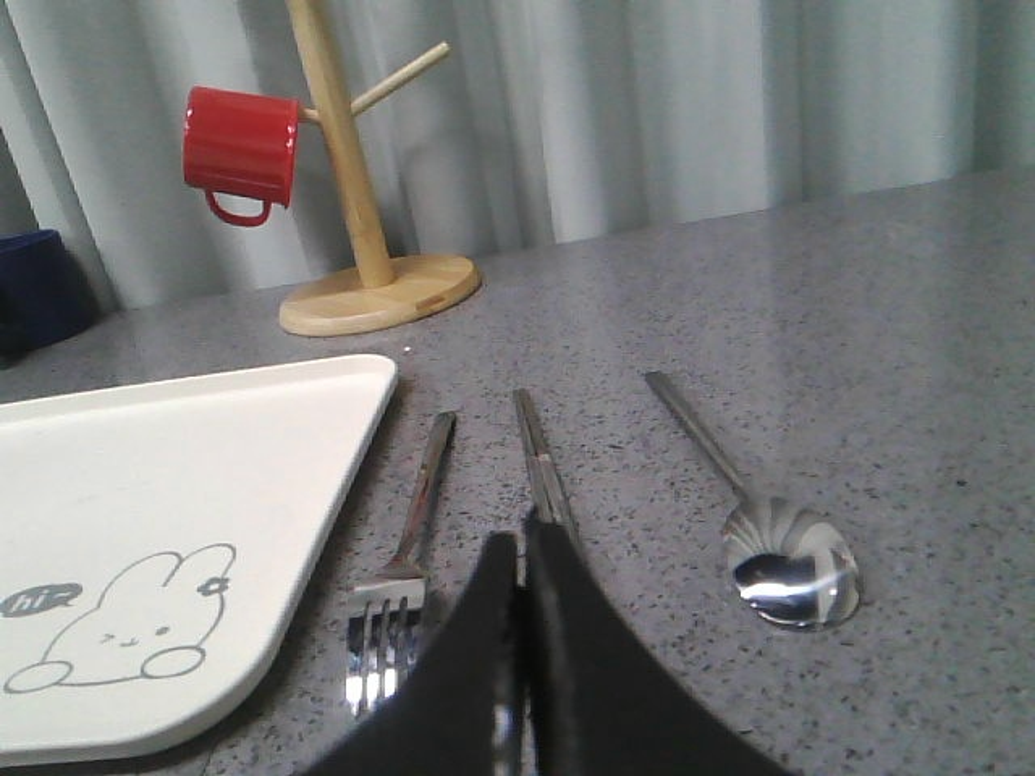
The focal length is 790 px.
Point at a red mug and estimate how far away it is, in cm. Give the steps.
Position in the image: (238, 136)
Edge pixels: (183, 150), (294, 166)
Span in pixels = √((294 - 183)² + (166 - 150)²) = 112 px
Actual span ≈ 6.7 cm
Depth = focal length × actual span / span in pixels = 790 × 6.7 / 112 = 47.3 cm
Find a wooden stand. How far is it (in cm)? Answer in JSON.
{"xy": [385, 291], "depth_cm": 57.0}
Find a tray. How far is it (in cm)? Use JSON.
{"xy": [170, 508], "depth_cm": 35.1}
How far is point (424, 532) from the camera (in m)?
0.30
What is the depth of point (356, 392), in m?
0.43
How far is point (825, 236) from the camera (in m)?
0.55
